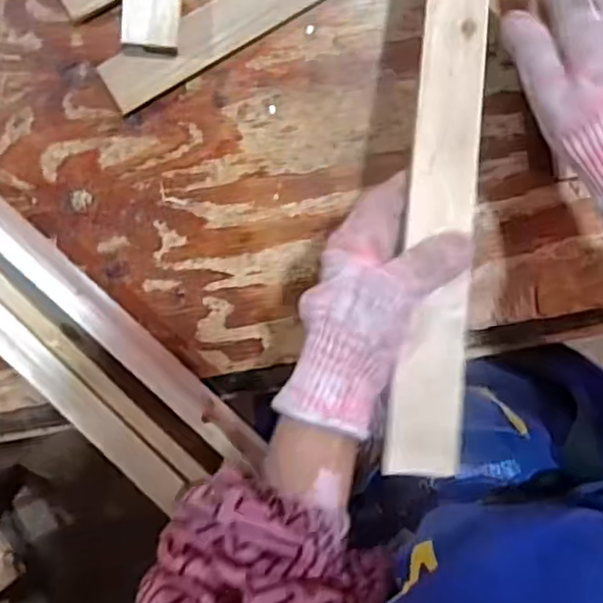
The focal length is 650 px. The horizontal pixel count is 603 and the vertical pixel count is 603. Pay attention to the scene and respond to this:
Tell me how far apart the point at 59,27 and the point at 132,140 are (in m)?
0.101

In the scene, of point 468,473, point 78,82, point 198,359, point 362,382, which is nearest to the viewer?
point 362,382

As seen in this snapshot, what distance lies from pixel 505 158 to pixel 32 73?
1.233 ft

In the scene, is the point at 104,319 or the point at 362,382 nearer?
the point at 362,382

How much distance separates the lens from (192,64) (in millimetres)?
477

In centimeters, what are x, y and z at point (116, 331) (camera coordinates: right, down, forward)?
(-13.9, 1.8, 51.7)

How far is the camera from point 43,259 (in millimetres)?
500

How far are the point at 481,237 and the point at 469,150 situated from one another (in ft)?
0.508

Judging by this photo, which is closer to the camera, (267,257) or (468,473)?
(468,473)

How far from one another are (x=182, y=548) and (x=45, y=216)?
0.941 ft

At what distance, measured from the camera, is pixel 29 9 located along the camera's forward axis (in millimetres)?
479

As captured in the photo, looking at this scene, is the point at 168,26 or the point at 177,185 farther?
the point at 177,185

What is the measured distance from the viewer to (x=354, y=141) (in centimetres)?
50.7

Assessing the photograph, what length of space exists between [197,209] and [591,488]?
0.336 metres

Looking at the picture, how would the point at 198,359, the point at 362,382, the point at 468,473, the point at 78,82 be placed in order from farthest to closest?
the point at 198,359, the point at 78,82, the point at 468,473, the point at 362,382

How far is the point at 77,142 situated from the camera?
510 millimetres

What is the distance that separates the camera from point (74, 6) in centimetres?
46.4

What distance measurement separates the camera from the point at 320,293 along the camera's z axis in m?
0.385

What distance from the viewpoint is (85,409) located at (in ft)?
1.742

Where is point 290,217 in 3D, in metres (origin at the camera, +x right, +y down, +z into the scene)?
(-0.008, -0.070, 0.523)

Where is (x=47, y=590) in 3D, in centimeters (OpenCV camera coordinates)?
(-47.2, 52.6, 137.5)

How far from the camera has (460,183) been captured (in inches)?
15.26

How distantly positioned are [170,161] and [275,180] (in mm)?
84
